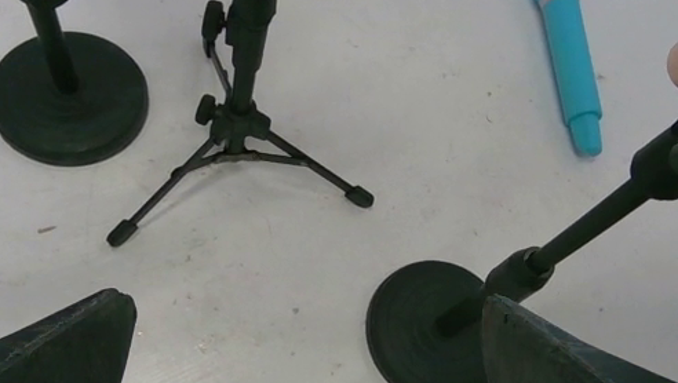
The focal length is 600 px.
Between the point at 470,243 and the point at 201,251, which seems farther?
the point at 470,243

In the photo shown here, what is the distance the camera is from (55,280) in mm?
400

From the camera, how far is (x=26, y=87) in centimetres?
43.9

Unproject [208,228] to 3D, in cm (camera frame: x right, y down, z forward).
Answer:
(-9.7, 2.8, 44.3)

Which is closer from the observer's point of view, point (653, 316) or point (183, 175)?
point (183, 175)

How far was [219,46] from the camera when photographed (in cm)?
52.0

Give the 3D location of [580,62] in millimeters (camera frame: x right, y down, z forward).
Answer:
(225, -119, 570)

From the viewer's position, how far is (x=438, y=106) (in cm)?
54.7

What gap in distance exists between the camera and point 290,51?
53.5 cm

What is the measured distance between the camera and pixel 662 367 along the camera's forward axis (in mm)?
480

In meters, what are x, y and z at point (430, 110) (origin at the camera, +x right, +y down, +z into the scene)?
(0.082, -0.071, 0.542)

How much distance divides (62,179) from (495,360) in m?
0.386

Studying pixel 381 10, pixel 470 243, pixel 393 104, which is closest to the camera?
pixel 470 243

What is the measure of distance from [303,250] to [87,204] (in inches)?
6.38

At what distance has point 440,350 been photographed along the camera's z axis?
0.426 m

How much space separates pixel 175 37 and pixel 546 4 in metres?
0.360

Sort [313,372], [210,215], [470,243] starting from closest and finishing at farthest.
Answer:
[313,372], [210,215], [470,243]

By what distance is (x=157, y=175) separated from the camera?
45.3cm

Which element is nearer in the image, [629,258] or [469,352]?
[469,352]

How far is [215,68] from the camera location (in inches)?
19.96

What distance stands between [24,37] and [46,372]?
45.5cm

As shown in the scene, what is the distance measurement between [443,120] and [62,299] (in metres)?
0.344

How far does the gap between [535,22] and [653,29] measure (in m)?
0.146
